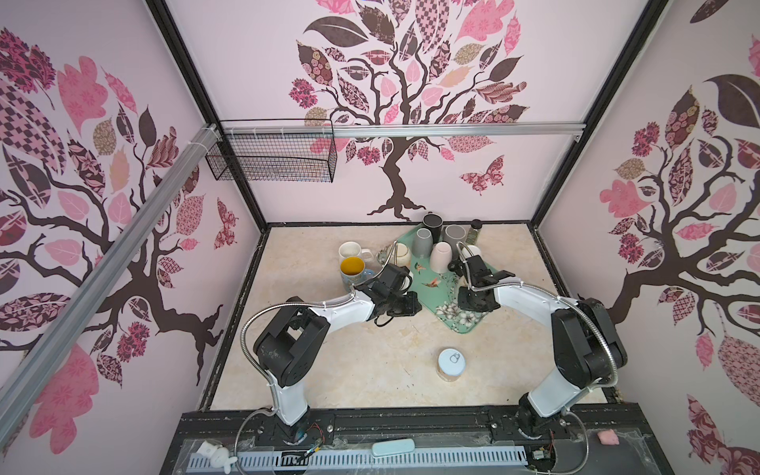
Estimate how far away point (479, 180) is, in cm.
114.8
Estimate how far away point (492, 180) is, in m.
1.150
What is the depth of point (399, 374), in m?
0.847
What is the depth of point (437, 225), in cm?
109.4
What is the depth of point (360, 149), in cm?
102.3
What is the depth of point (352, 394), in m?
0.811
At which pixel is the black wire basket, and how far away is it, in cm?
(258, 144), 95.0 cm
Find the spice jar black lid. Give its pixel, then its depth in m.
(472, 237), 1.126 m
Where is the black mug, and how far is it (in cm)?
(432, 221), 111.1 cm
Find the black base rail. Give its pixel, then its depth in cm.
(502, 426), 75.1 cm
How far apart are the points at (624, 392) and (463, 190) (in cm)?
83.1
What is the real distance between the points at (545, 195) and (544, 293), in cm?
74.6
